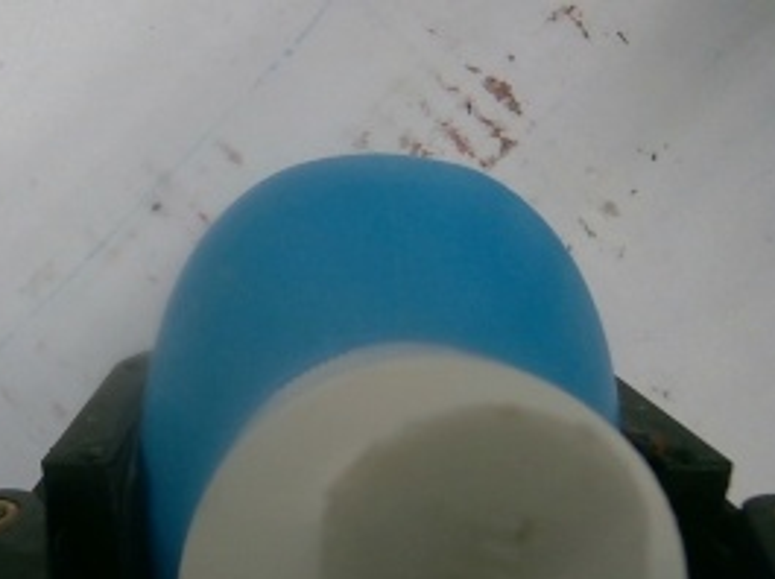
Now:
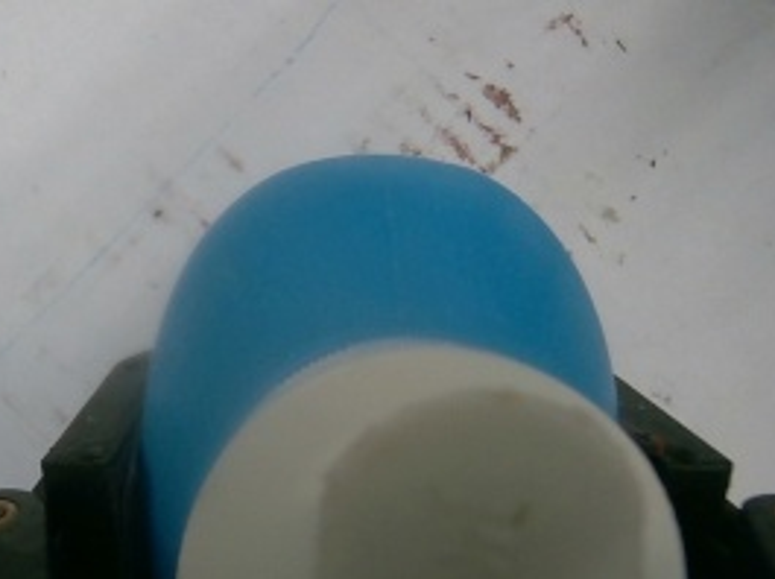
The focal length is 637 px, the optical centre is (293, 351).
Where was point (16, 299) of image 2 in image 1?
[14, 293]
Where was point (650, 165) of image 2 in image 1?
[651, 159]
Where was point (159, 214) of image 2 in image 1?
[157, 208]
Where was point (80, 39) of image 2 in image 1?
[77, 30]
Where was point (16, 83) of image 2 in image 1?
[12, 75]
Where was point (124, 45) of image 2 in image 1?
[121, 36]
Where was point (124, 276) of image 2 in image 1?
[122, 270]
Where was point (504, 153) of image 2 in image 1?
[504, 147]
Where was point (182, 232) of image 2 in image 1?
[181, 226]
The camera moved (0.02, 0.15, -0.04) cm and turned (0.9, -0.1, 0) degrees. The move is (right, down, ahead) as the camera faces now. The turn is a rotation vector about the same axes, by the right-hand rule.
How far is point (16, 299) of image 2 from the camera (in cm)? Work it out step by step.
Match in image 1: (14, 293)
Lens distortion: small
Corrected for the turn = (14, 293) rotated by (-0.9, 0.1, 0) degrees = (16, 303)
Parallax in y = 303 - 299 = 4 px, too small to triangulate
Estimated depth ≈ 22.8 cm
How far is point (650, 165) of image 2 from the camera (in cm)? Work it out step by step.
Match in image 1: (651, 159)
Lens distortion: small
Corrected for the turn = (651, 159) rotated by (-0.9, 0.1, 0) degrees = (651, 170)
Parallax in y = 170 - 165 = 5 px, too small to triangulate
Estimated depth ≈ 21.9 cm
